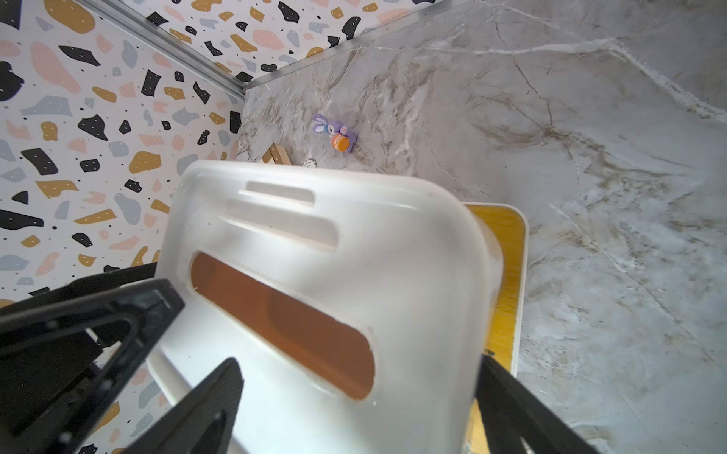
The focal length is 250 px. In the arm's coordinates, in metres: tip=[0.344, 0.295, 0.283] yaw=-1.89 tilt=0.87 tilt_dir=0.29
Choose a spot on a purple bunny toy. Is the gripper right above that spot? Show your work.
Purple bunny toy: at (336, 134)
Going straight down, the gripper lands at: (482, 313)
Gap right in the image ≈ -0.191 m
Gap up in the image ≈ 0.261 m
Image right, in the arm's axes = (cos(yaw), sin(yaw)) = (cos(-1.89), sin(-1.89)) = (-0.314, -0.949)
Image up, in the arm's axes = (-sin(yaw), cos(yaw)) = (0.949, -0.314)
Move = gap right × image right + gap up × image up = -0.191 × (-0.314, -0.949) + 0.261 × (0.949, -0.314) = (0.308, 0.099) m
New position = tip + move = (0.344, 0.295) + (0.308, 0.099) = (0.652, 0.394) m
Length of the move = √(0.308² + 0.099²) = 0.324 m
Lined up (within 0.02 m)? 0.324 ≥ 0.02, so no
